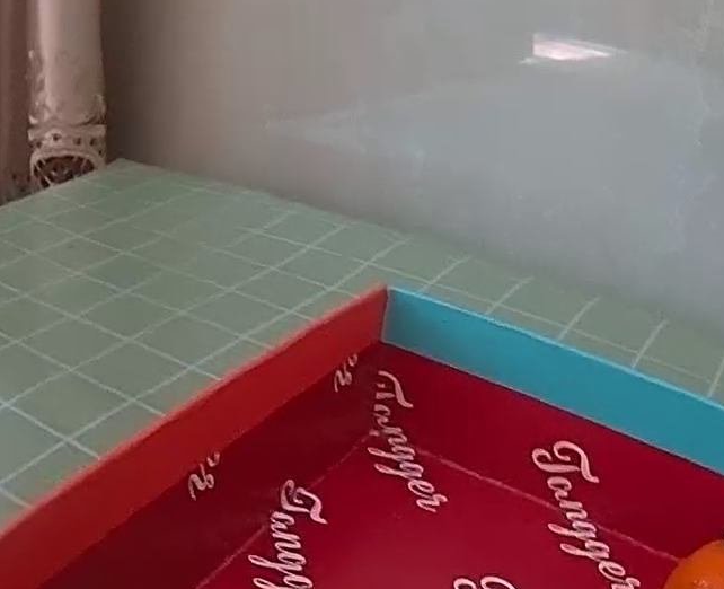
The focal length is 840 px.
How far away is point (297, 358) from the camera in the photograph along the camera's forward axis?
0.812 ft

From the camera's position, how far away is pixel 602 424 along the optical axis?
0.256 meters

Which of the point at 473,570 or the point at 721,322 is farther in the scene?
the point at 721,322

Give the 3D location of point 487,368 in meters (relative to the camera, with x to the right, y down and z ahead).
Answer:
(0.041, 0.024, 0.273)

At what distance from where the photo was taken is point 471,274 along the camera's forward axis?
45.0cm

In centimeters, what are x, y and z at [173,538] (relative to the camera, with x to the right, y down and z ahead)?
(-5.0, 6.4, 21.3)

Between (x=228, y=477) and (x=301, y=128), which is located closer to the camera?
(x=228, y=477)

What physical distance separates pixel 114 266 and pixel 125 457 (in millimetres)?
253

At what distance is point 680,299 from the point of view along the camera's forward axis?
18.09 inches

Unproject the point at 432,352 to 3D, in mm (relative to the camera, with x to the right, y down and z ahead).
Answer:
(24, 19, 282)

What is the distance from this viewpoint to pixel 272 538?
24.8cm

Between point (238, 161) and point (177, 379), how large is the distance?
30.2 centimetres

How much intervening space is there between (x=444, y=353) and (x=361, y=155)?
0.961 ft

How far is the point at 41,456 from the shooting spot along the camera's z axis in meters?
0.278

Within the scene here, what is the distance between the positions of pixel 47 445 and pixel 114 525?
10.7 centimetres

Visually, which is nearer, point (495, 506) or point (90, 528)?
point (90, 528)

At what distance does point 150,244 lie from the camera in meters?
0.459

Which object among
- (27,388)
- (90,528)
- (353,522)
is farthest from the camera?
(27,388)

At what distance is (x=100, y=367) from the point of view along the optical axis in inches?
13.24

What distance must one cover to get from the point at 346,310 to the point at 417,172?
0.281 meters

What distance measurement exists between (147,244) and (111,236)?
25 millimetres

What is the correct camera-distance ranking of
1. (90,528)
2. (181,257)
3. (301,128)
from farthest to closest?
1. (301,128)
2. (181,257)
3. (90,528)

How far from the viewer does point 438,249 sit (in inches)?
18.86
